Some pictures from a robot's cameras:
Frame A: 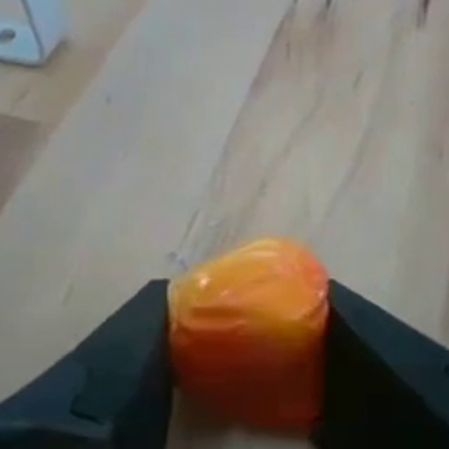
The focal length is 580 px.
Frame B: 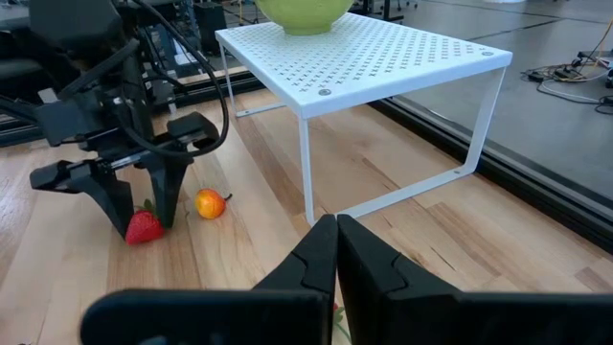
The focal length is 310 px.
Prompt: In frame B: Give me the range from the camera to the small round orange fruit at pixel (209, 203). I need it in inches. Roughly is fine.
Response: About 13 in.

